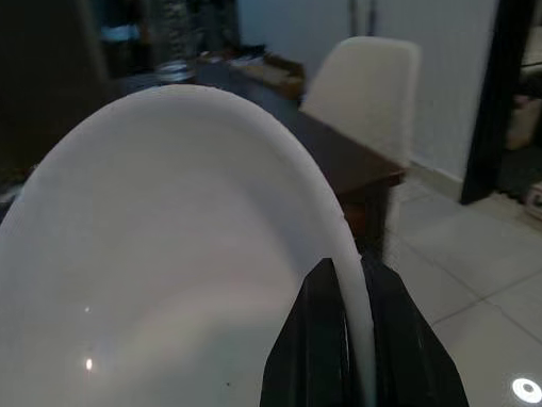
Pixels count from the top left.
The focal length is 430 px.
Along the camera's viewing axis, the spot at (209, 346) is 0.13m out.
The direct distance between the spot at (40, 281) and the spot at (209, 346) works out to 0.07m.
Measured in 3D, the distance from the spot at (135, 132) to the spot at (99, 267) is 0.05m.
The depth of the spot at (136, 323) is 0.15m.
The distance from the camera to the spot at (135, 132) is 0.14m.
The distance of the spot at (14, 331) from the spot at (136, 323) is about 0.04m.
